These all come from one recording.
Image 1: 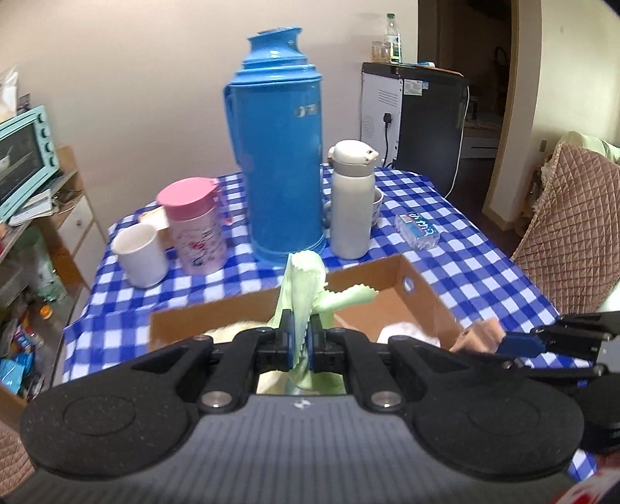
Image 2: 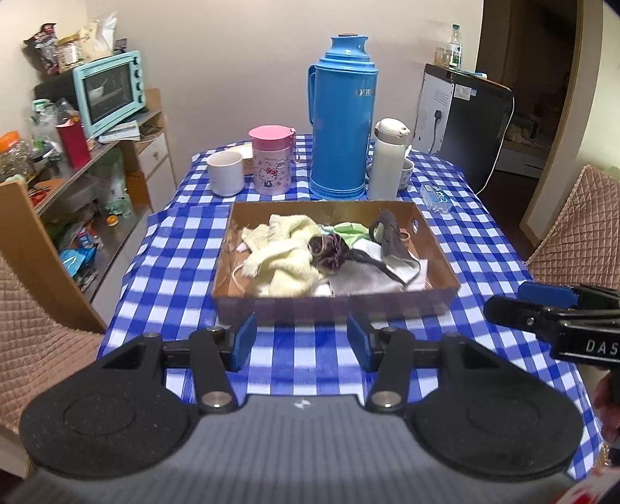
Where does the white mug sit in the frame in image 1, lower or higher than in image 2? lower
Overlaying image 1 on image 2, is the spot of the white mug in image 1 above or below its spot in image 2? below
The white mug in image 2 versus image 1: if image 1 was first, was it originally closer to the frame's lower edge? yes
